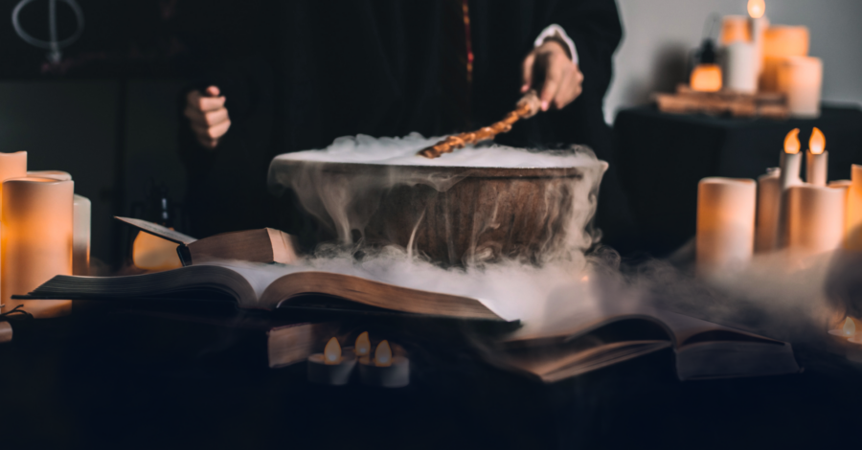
[request] Depth to the open book at pixel x=269, y=291, please.
[reply] 23 inches
[request] Okay, and how long is the white pillar candle at pixel x=725, y=222?
[reply] 4 inches
[request] Measure the open book at pixel x=269, y=291 for me, longest side.
[reply] 15 inches
[request] Confirm or deny: the white pillar candle at pixel x=725, y=222 is wider than 4 inches.
[reply] No
[request] How much distance separates the camera from the white pillar candle at pixel x=725, y=222?
[reply] 30 inches
